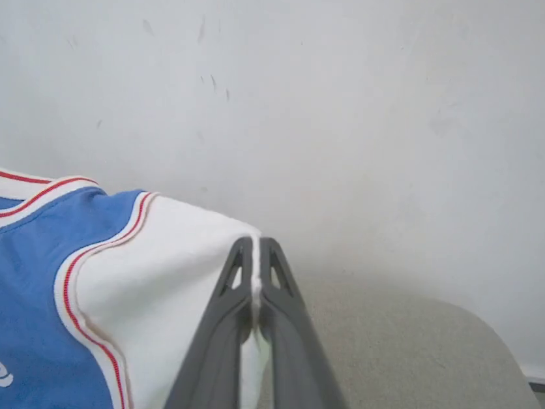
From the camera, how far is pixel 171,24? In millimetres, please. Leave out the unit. 360
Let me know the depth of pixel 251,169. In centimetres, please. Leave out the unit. 47.1
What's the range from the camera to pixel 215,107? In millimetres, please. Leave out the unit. 417
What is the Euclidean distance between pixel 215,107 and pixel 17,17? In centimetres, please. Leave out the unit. 26.2
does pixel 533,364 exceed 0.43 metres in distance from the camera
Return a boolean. True
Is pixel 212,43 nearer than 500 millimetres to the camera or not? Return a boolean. True
